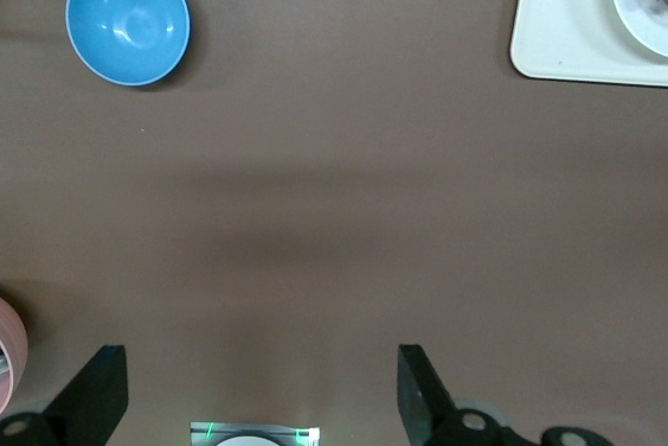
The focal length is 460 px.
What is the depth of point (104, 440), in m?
0.132
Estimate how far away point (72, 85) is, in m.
0.561
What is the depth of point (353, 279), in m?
0.619
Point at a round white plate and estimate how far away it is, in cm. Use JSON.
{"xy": [642, 10], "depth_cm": 52.9}
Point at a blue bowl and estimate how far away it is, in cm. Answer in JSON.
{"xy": [127, 12], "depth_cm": 52.7}
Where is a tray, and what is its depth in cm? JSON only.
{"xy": [571, 36], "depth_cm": 53.8}
